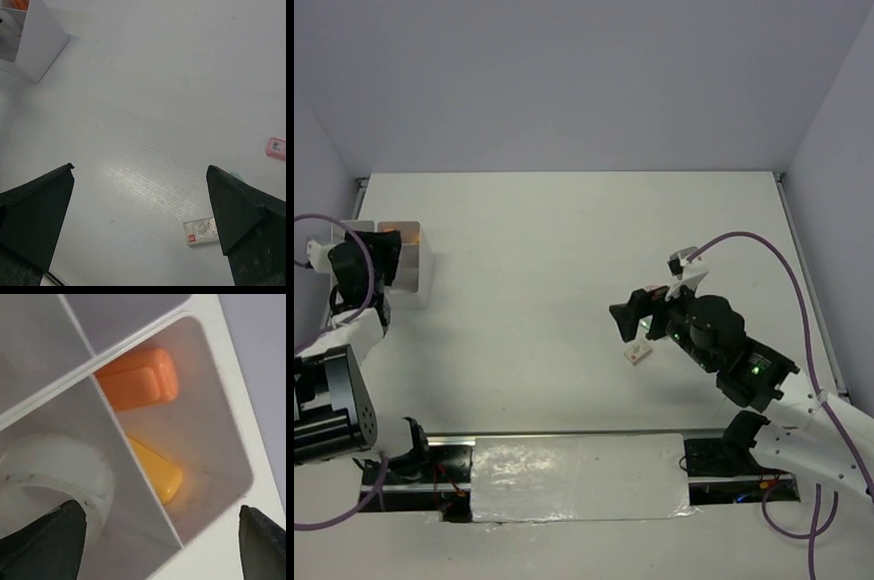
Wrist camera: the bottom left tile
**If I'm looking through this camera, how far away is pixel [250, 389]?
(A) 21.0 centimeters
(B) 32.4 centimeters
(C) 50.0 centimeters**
(C) 50.0 centimeters

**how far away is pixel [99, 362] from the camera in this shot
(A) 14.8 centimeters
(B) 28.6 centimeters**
(A) 14.8 centimeters

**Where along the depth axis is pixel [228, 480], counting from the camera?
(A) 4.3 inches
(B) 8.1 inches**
(B) 8.1 inches

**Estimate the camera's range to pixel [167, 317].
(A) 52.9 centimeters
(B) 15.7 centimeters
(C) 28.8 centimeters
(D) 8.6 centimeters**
(B) 15.7 centimeters

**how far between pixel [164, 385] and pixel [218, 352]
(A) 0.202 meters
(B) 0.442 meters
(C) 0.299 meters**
(C) 0.299 meters

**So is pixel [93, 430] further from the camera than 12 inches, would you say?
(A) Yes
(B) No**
(B) No

